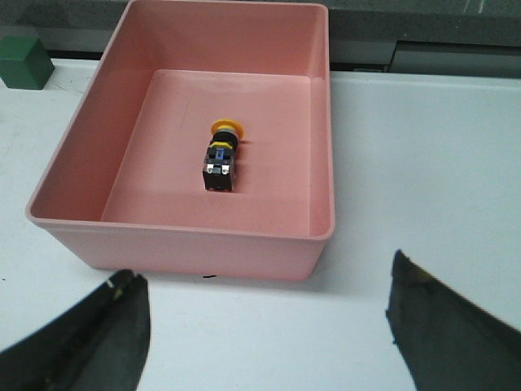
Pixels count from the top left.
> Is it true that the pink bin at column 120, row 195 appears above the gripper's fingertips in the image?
Yes
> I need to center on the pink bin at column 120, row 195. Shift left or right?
Left
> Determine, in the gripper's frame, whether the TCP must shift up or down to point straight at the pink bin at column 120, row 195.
Down
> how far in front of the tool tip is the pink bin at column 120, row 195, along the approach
0.310 metres
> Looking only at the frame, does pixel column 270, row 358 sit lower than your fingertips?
Yes
